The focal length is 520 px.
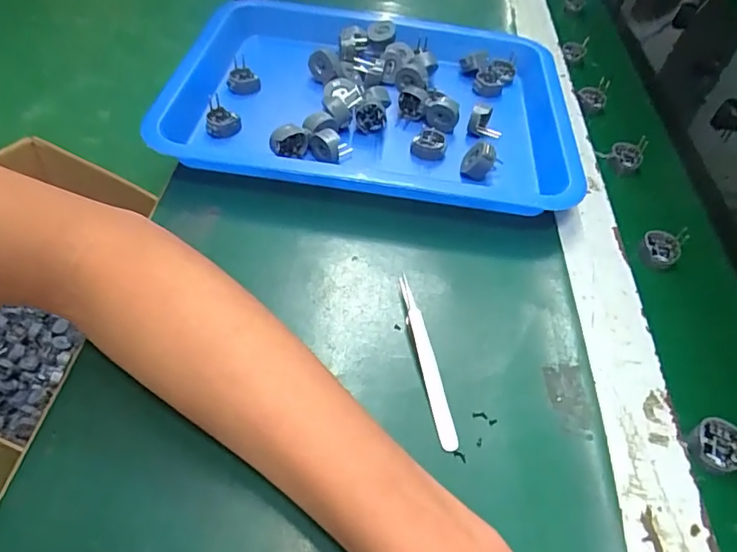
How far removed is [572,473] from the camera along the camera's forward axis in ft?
0.880

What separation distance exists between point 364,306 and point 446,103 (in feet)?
0.721

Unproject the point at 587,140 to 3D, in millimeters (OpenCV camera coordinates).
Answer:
(197, -122, 471)

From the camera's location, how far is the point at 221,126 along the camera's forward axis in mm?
422

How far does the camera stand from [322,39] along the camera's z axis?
0.536 meters

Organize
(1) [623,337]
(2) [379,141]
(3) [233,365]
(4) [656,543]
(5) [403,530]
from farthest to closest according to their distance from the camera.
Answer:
(2) [379,141] > (1) [623,337] > (4) [656,543] > (3) [233,365] > (5) [403,530]

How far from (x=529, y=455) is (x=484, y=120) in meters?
0.289

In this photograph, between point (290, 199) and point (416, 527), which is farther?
point (290, 199)

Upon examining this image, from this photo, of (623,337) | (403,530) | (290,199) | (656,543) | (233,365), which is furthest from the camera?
(290,199)

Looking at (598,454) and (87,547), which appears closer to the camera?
(87,547)

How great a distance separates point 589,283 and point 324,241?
187mm

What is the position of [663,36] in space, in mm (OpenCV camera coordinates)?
(752, -611, 1329)

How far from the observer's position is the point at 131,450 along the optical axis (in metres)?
0.263

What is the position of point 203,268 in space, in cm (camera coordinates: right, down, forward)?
(-8.5, -0.4, 26.4)

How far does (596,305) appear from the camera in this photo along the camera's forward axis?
352mm

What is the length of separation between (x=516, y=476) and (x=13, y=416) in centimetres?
81.4

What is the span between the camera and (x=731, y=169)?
118.2 centimetres

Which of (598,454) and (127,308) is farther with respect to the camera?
(598,454)

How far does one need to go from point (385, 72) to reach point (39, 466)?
0.407 m

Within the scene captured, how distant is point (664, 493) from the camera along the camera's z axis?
0.271 m

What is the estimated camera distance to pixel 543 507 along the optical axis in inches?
10.20

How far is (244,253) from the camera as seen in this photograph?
0.348 meters

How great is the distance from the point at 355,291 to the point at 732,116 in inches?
18.39
